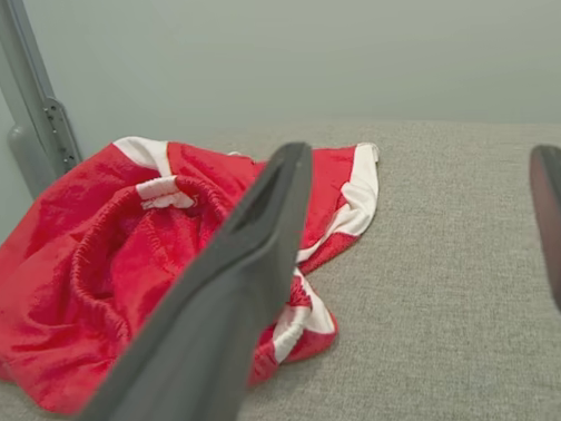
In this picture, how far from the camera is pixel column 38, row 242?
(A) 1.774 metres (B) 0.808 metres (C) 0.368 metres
(C)

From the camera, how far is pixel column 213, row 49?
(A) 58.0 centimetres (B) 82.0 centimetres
(B)

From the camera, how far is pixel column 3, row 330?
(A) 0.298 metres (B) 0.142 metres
(A)

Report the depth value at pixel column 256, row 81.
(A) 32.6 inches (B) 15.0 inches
(A)

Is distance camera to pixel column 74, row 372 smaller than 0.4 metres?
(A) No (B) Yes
(B)

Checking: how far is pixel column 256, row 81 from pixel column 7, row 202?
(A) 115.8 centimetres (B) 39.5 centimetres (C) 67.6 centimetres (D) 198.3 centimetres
(B)

